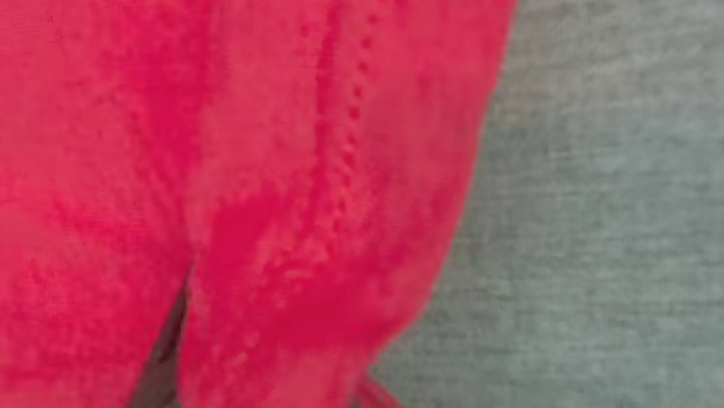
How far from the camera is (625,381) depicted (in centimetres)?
8.3

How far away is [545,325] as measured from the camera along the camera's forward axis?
85 mm

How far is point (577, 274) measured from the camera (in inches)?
3.26

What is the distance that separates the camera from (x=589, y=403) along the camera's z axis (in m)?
0.085

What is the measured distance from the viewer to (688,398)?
3.25 inches
